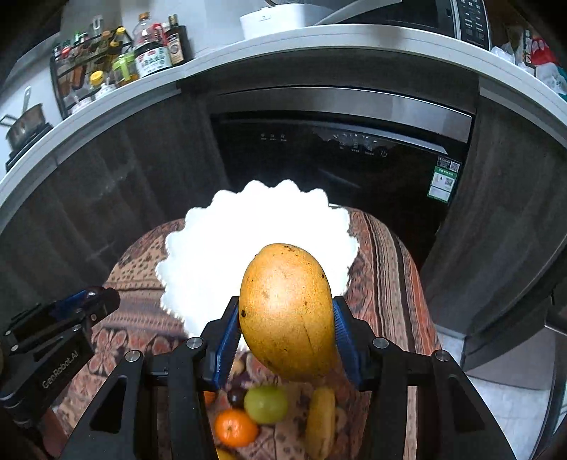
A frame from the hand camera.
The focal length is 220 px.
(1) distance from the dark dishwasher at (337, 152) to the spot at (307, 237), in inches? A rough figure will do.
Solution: 8 in
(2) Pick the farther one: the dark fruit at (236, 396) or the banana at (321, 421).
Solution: the dark fruit
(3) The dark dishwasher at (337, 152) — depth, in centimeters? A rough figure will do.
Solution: 40 cm
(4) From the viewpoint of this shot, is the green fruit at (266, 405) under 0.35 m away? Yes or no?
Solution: yes
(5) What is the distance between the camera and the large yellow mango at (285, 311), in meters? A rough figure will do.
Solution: 0.09 m
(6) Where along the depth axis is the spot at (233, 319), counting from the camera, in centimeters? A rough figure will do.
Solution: 10 cm
